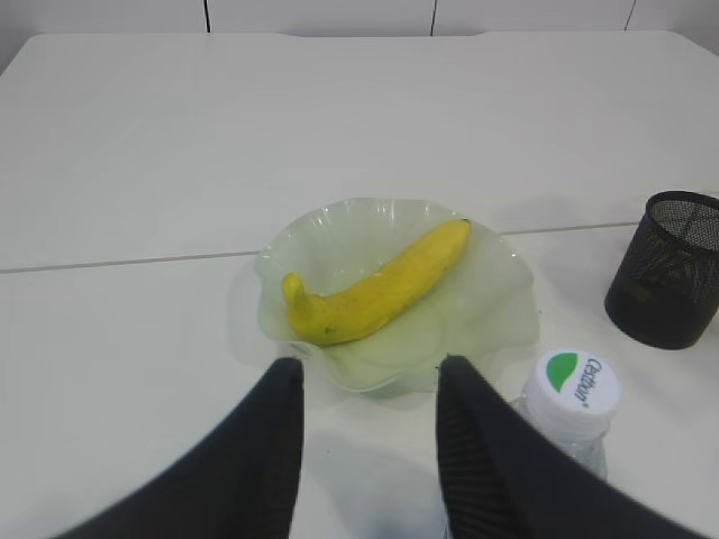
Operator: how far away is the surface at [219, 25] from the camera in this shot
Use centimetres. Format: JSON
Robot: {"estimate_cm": 96.1}
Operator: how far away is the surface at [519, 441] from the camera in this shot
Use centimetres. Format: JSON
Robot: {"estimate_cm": 8.3}
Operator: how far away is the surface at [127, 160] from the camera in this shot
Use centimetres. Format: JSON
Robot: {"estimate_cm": 64.1}
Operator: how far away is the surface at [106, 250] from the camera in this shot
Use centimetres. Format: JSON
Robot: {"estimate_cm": 51.8}
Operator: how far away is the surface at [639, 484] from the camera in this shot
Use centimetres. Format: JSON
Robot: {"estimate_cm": 36.7}
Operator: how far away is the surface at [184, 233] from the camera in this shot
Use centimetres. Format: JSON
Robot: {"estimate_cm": 54.5}
